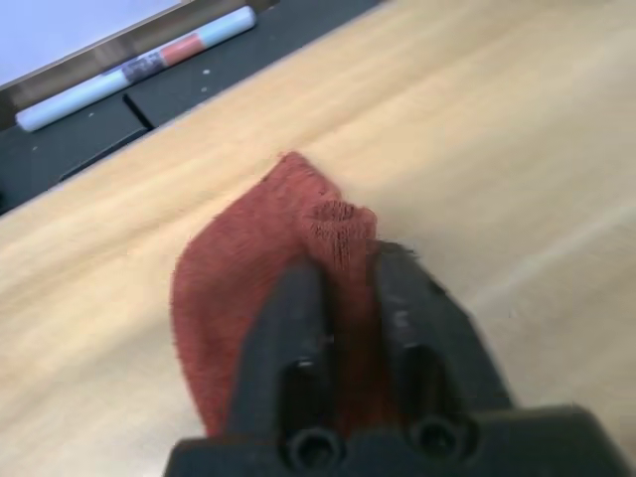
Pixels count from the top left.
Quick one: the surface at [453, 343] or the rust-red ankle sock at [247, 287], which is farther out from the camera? rust-red ankle sock at [247, 287]
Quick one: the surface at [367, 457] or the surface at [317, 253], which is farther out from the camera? surface at [317, 253]
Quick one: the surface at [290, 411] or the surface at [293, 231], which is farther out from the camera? surface at [293, 231]
